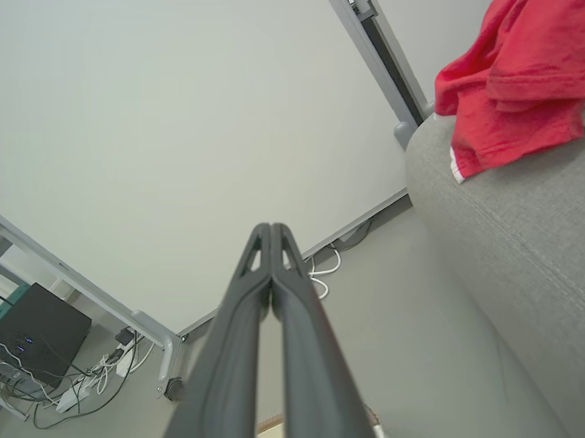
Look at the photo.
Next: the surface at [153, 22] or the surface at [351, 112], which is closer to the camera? The surface at [153, 22].
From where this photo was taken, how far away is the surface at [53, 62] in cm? 57.4 centimeters.
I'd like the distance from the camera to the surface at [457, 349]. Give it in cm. 53.6 centimeters.
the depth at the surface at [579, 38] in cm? 19.4 centimeters.
